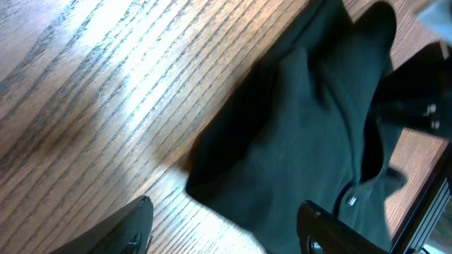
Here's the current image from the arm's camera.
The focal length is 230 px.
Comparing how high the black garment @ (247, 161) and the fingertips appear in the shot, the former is higher.
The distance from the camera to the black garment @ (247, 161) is 15.8 cm.
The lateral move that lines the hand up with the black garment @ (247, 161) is 1.5 cm right.
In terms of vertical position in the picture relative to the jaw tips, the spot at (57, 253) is further down.
